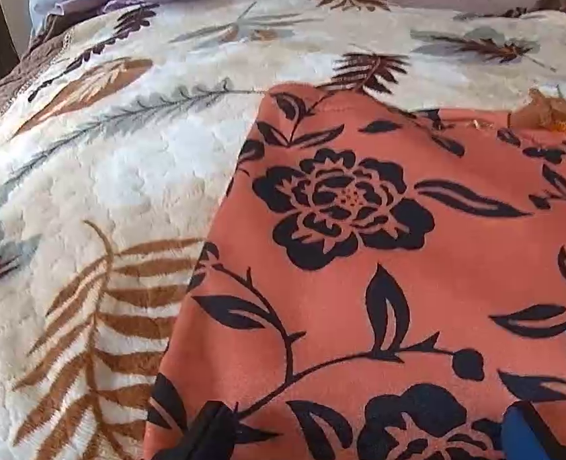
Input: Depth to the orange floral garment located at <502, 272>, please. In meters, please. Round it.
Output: Around 0.14 m
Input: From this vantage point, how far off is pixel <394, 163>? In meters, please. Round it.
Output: Around 0.19 m
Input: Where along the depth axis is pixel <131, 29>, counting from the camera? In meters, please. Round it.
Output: Around 0.52 m
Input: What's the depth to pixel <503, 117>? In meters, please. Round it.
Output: Around 0.24 m
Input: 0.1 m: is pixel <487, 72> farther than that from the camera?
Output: Yep
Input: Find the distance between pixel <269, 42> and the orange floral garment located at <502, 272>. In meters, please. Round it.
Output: Around 0.34 m
